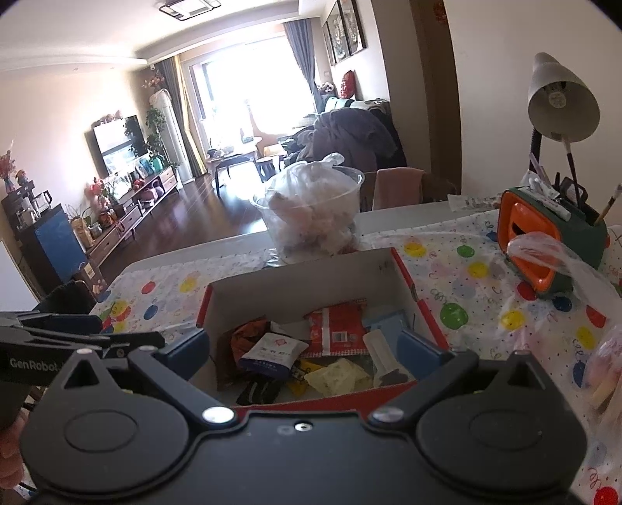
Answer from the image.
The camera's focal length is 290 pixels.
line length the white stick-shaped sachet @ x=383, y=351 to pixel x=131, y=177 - 4172 millimeters
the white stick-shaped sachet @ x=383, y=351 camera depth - 340 millimeters
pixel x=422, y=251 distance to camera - 549 millimeters
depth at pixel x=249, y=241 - 729 millimeters
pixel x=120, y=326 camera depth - 541 millimeters
